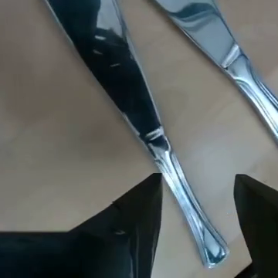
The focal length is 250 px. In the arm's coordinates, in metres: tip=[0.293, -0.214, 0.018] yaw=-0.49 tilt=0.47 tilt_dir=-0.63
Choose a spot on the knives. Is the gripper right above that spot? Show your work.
Knives: pixel (127, 85)
Where the gripper would land: (166, 162)
Offset right in the image ~ -0.019 m
Offset up in the image ~ 0.041 m
Image right, in the arm's axes = (cos(yaw), sin(yaw)) = (cos(-0.49), sin(-0.49)) = (0.882, -0.471)
Image up, in the arm's axes = (-sin(yaw), cos(yaw)) = (0.471, 0.882)
Move = offset right * image right + offset up * image up = -0.019 * (0.882, -0.471) + 0.041 * (0.471, 0.882) = (0.003, 0.045) m
Goal = tip + move = (0.293, -0.214) + (0.003, 0.045) = (0.296, -0.169) m
Length of the move = sqrt(0.003**2 + 0.045**2) = 0.045 m
Lined up (within 0.02 m)? 0.045 >= 0.02, so no
